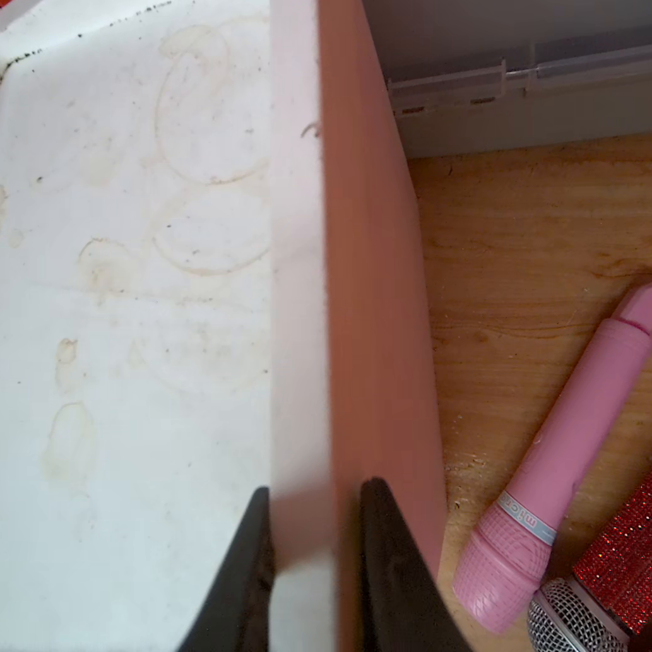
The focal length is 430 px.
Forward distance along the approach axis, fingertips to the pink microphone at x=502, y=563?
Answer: Approximately 98mm
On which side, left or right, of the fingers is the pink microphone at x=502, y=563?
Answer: Right
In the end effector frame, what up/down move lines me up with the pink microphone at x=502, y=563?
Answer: 187mm down
